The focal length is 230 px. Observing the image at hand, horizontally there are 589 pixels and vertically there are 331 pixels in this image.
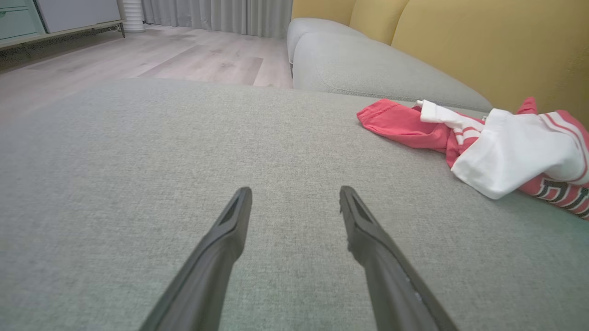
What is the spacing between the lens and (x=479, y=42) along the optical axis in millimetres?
771

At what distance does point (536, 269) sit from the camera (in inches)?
6.27

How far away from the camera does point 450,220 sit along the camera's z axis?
181 millimetres

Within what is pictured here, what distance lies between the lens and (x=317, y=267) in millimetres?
143

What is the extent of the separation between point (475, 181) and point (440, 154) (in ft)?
0.17

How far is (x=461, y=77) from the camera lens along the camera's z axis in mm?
844

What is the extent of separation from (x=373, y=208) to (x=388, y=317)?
127mm

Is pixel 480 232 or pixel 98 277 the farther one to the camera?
pixel 480 232

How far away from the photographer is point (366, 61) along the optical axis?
733 mm

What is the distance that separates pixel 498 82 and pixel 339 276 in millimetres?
899

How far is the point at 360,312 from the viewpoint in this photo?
128 mm

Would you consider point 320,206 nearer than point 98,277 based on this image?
No

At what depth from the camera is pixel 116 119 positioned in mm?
249

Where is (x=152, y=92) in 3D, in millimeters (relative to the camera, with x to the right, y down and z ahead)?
(-208, -123, 320)

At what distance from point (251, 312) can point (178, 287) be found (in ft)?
0.25

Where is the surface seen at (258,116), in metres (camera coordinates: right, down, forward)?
(-0.046, -0.074, 0.279)

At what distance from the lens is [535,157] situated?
0.628 feet

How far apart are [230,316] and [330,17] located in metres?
2.88

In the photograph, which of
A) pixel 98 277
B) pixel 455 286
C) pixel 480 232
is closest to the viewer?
pixel 98 277

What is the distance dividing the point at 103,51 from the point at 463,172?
2.53m

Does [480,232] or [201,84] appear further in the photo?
[201,84]

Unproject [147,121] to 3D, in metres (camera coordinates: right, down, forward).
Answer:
(-0.166, -0.062, 0.248)

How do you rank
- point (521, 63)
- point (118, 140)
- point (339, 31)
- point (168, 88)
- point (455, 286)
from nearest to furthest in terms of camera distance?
point (455, 286) → point (118, 140) → point (168, 88) → point (521, 63) → point (339, 31)
